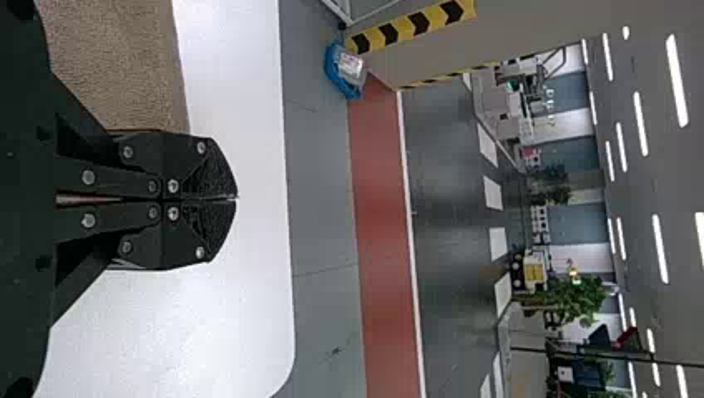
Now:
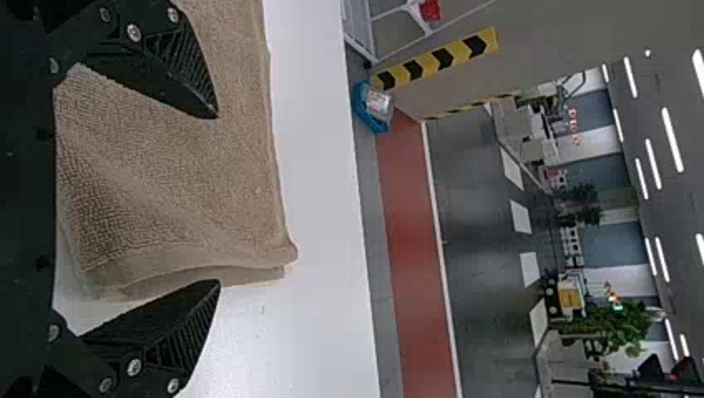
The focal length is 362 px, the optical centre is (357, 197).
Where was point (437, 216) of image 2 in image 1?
[408, 187]
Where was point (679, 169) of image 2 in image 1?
[645, 154]
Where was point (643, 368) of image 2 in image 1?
[593, 337]
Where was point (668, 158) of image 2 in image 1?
[635, 143]
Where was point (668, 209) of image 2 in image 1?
[631, 192]
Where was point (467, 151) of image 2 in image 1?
[443, 124]
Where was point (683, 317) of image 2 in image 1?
[632, 292]
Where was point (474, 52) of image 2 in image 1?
[450, 18]
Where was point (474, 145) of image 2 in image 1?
[450, 118]
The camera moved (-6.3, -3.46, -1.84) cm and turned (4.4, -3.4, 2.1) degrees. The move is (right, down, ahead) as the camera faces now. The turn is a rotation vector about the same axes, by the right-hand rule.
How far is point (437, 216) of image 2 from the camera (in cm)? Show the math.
In image 1: (408, 187)
Lens distortion: small
With the camera's turn undone = (408, 187) rotated by (-4.4, 3.4, -2.1) degrees = (430, 213)
Disparity in x = 430 - 437 = -7 px, too small to triangulate
Depth ≈ 301.5 cm
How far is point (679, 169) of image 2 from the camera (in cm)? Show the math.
In image 1: (645, 154)
Lens distortion: small
With the camera's turn undone = (645, 154) rotated by (-4.4, 3.4, -2.1) degrees = (678, 169)
Disparity in x = 678 - 679 = -1 px, too small to triangulate
Depth ≈ 660.0 cm
